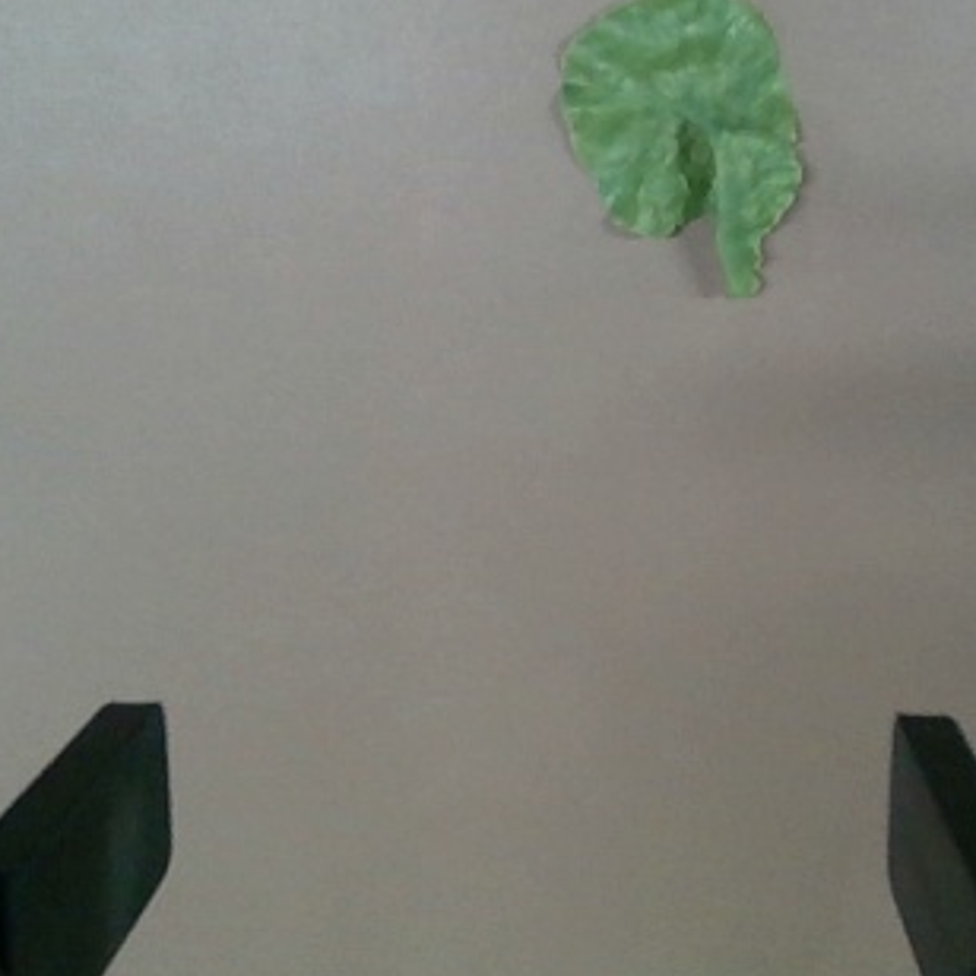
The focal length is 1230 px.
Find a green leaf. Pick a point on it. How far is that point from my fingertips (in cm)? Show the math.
Where the fingertips would meet: at (531, 776), depth ≈ 16.4 cm
Green leaf: at (679, 109), depth ≈ 55.2 cm
Forward = object depth - fingertip depth = 55.2 - 16.4 = 38.8 cm
Right of the fingertips ≈ 4.2 cm
Down from the fingertips ≈ -15.3 cm
Distance = √(forward² + right² + down²) = √(38.8² + 4.2² + (-15.3)²) = 41.9 cm
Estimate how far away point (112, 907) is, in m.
0.136
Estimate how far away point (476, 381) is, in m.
0.580
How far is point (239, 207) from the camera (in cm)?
56.5
